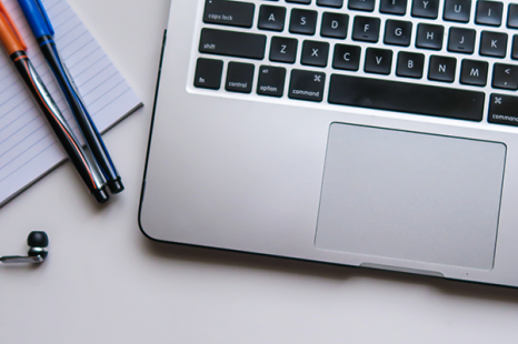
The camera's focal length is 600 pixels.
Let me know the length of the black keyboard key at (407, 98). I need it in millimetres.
91

